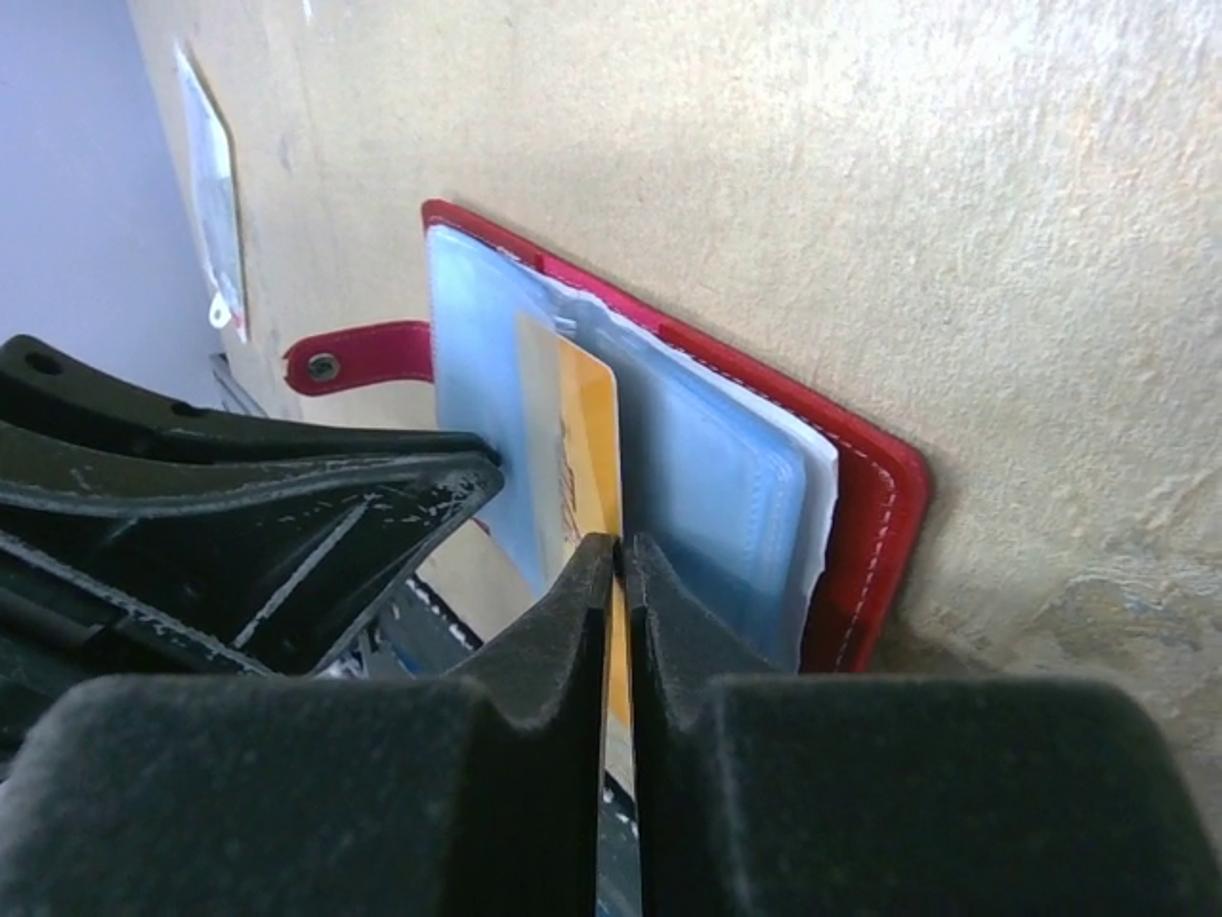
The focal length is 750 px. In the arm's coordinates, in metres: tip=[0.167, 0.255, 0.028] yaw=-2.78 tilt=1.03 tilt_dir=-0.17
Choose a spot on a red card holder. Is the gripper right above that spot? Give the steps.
Red card holder: at (884, 478)
Spot straight below the gripper: (687, 522)
Gap right in the picture ≈ 0.048 m
Gap up in the picture ≈ 0.030 m
Picture right, in the arm's axes = (cos(yaw), sin(yaw)) = (cos(-2.78), sin(-2.78)) = (-0.935, -0.354)
Picture up, in the arm's axes = (-sin(yaw), cos(yaw)) = (0.354, -0.935)
Move = gap right × picture right + gap up × picture up = 0.048 × (-0.935, -0.354) + 0.030 × (0.354, -0.935) = (-0.034, -0.045) m
New position = tip + move = (0.167, 0.255) + (-0.034, -0.045) = (0.133, 0.210) m
Distance to move = √((-0.034)² + (-0.045)²) = 0.056 m
Lined up (within 0.02 m)? 0.056 ≥ 0.02, so no
